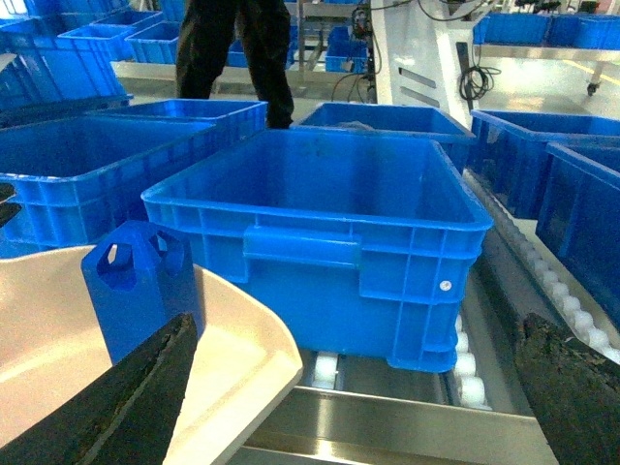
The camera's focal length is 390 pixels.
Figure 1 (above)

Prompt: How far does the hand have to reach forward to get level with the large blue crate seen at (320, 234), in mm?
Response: Around 217 millimeters forward.

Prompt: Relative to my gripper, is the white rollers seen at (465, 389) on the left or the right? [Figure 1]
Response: Going by the photo, right.

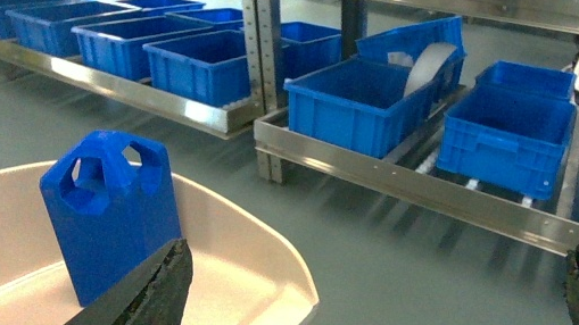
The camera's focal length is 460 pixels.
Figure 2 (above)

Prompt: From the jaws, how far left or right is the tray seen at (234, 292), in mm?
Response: About 63 millimeters left.

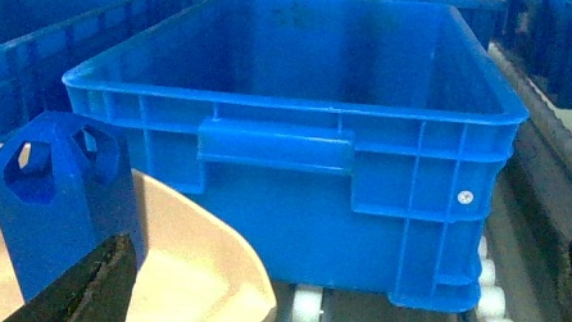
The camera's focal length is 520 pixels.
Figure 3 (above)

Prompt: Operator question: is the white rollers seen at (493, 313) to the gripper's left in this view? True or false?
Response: False.

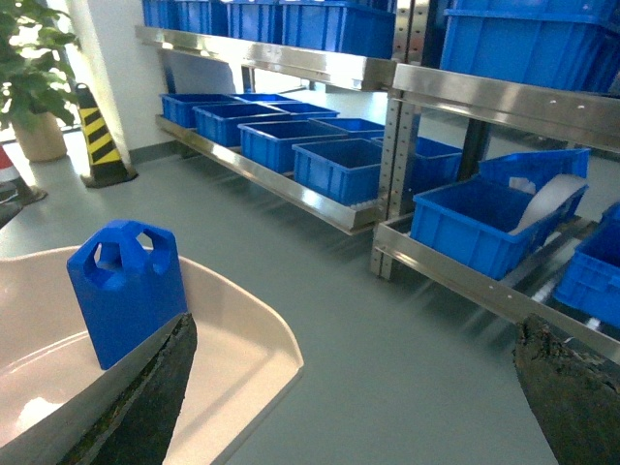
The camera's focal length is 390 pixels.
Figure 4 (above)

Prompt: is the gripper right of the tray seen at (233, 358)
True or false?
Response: True.

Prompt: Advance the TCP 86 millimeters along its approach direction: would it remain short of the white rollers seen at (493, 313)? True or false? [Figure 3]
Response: True.

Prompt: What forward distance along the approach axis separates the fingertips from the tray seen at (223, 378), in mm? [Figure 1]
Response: 86 millimeters along the approach axis.

